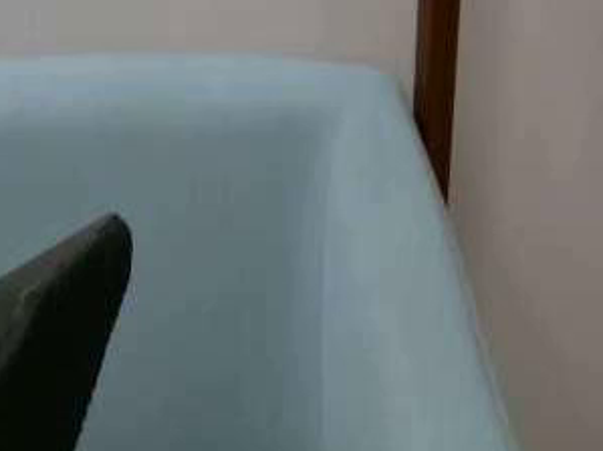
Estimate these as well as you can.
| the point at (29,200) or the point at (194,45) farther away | point at (194,45) |
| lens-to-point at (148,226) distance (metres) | 0.684 |
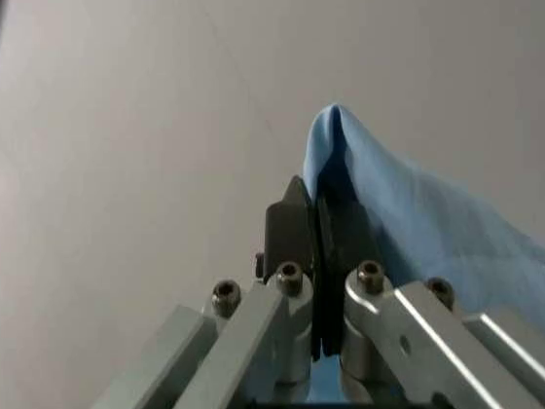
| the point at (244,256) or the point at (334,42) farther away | point at (244,256) |
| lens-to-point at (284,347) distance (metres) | 0.086 |
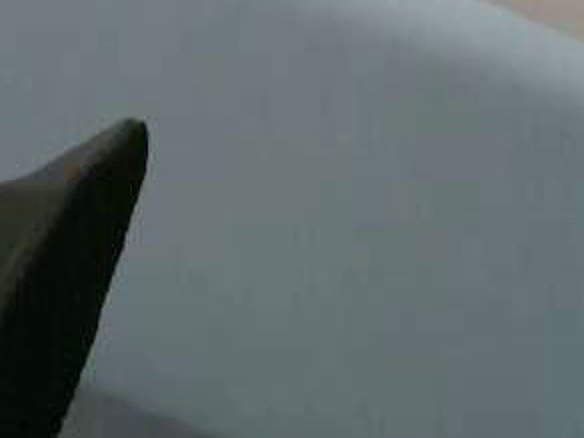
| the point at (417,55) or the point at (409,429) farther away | point at (409,429) |
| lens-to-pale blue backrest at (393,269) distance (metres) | 0.588 |
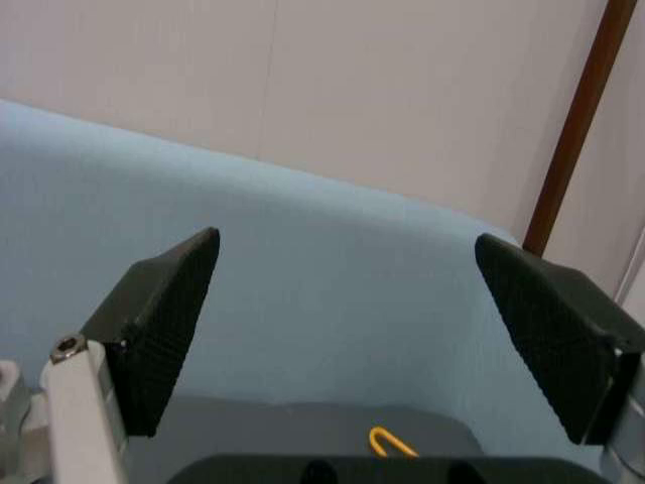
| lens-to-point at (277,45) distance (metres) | 0.652 |
